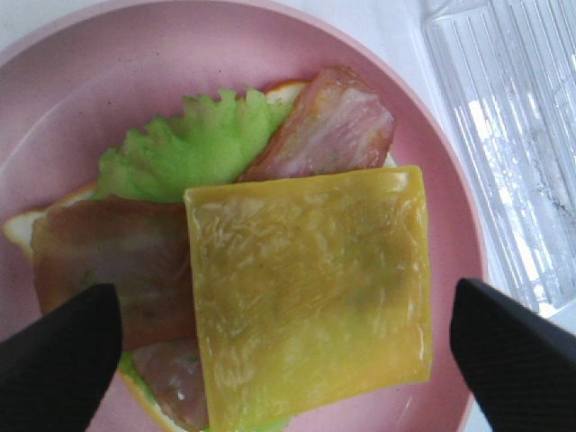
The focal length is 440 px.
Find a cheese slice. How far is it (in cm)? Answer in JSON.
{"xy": [310, 274], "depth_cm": 15.0}
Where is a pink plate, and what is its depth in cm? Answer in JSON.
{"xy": [117, 63], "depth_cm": 15.5}
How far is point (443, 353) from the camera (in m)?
0.194
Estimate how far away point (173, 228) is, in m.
0.141
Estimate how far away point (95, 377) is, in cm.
10.5
